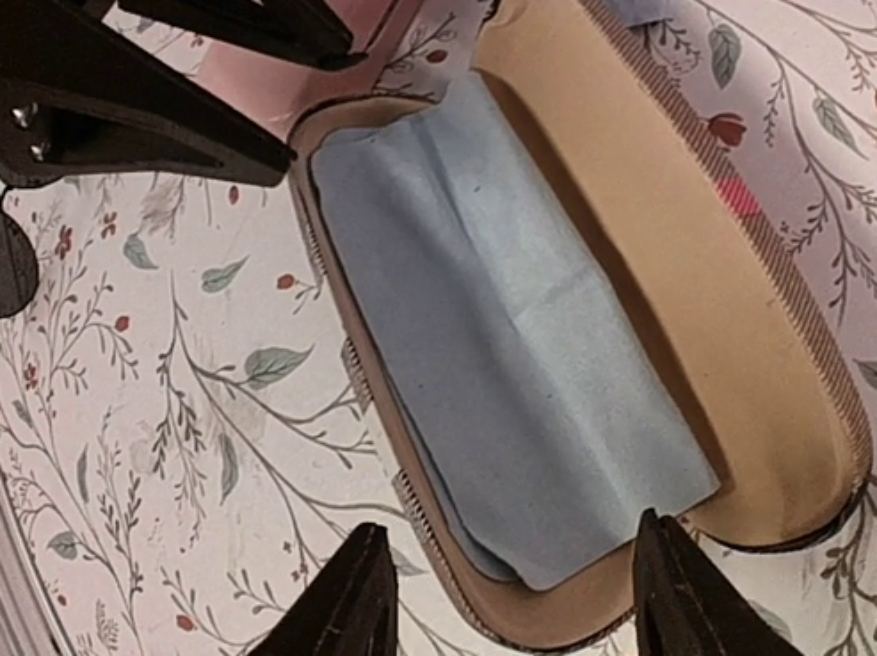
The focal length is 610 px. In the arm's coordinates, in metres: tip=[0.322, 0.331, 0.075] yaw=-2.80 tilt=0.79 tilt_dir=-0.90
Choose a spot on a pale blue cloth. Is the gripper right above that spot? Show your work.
Pale blue cloth: pixel (541, 409)
Going straight down, the gripper lands at: (569, 512)
Gap right in the image ≈ -0.008 m
Gap up in the image ≈ 0.025 m
Image right, in the arm's axes = (cos(yaw), sin(yaw)) = (cos(-2.80), sin(-2.80)) = (-0.942, -0.335)
Image up, in the arm's axes = (-sin(yaw), cos(yaw)) = (0.335, -0.942)
Move = gap right × image right + gap up × image up = -0.008 × (-0.942, -0.335) + 0.025 × (0.335, -0.942) = (0.016, -0.021) m
Goal = tip + move = (0.322, 0.331) + (0.016, -0.021) = (0.338, 0.310) m
Length of the move = √(0.016² + (-0.021)²) = 0.026 m
Lined up (within 0.02 m)? 0.026 ≥ 0.02, so no
